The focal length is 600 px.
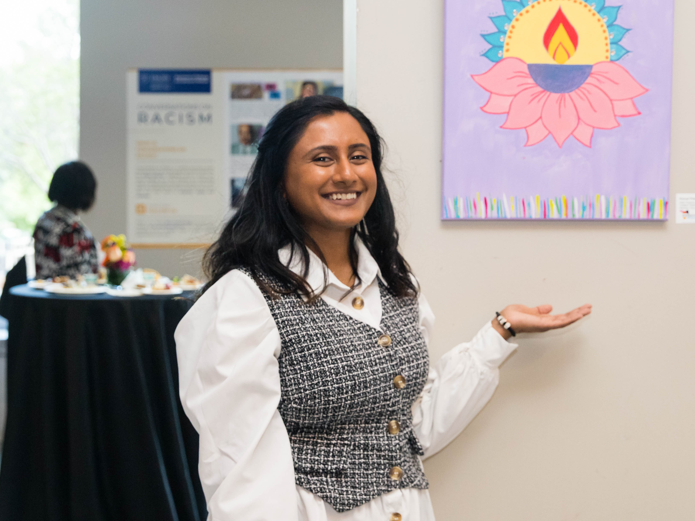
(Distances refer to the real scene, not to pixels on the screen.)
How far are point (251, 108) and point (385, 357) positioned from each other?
3286mm

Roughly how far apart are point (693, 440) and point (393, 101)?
1136 millimetres

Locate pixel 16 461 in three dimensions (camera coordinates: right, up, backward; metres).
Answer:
(-1.28, -0.78, -2.34)

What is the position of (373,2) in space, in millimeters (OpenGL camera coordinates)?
(62, 620, -1446)

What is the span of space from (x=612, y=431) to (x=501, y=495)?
322mm

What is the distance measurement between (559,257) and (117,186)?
134 inches

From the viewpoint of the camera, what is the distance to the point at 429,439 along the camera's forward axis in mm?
1318

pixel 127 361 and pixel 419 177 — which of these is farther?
pixel 127 361

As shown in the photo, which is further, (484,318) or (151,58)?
(151,58)

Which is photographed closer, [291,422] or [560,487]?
[291,422]

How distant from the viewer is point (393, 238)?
1.33 meters

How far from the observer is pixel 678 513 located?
4.97 feet

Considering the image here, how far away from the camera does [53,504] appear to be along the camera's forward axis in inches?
90.1

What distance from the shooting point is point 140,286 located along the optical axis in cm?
268

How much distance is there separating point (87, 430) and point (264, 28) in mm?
2861

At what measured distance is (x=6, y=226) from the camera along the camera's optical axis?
4.63 metres

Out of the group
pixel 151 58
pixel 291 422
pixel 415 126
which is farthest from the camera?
pixel 151 58

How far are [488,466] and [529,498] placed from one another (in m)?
0.13

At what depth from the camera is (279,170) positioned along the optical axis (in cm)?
115

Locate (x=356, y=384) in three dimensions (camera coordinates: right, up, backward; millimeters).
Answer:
(17, -220, -1065)

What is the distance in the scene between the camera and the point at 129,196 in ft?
13.5

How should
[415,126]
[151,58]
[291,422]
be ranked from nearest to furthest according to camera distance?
1. [291,422]
2. [415,126]
3. [151,58]

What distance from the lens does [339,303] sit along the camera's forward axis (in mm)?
1143
